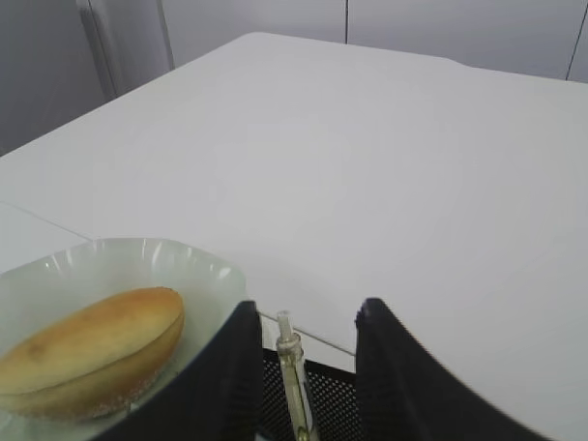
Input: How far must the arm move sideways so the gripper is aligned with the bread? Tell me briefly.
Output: Something like 13.3 centimetres left.
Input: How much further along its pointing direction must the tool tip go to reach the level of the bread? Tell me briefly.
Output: 12.5 centimetres in the pointing direction.
